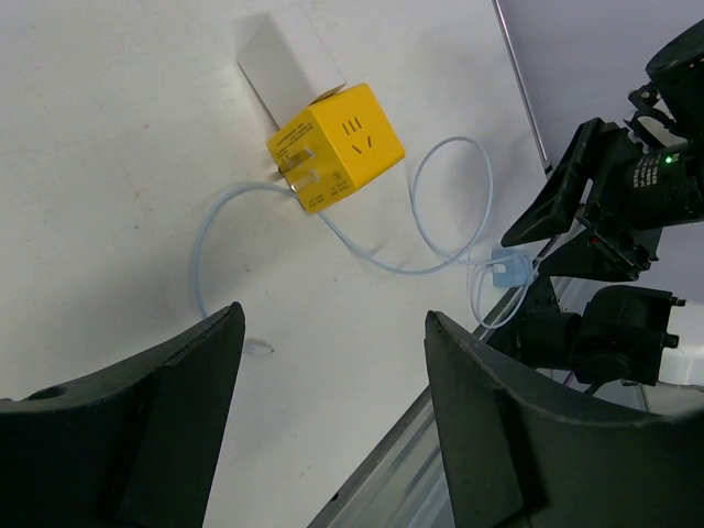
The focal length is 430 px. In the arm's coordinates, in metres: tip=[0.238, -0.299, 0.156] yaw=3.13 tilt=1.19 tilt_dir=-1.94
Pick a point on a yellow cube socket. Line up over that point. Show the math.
Yellow cube socket: pixel (341, 142)
Where the gripper would land: (181, 325)
Error right in the picture: about 0.065 m
Error up in the picture: about 0.115 m
Picture right, in the arm's axes = (cos(yaw), sin(yaw)) = (cos(3.13), sin(3.13)) = (-1.000, 0.012)
Picture up, in the arm's axes = (-sin(yaw), cos(yaw)) = (-0.012, -1.000)
Move = error right * picture right + error up * picture up = 0.065 * (-1.000, 0.012) + 0.115 * (-0.012, -1.000) = (-0.066, -0.114) m
New position = tip + move = (0.238, -0.299) + (-0.066, -0.114) = (0.172, -0.413) m
Distance to move = sqrt((-0.066)^2 + (-0.114)^2) = 0.132 m
Lined up already (within 0.02 m)? 0.132 >= 0.02, so no
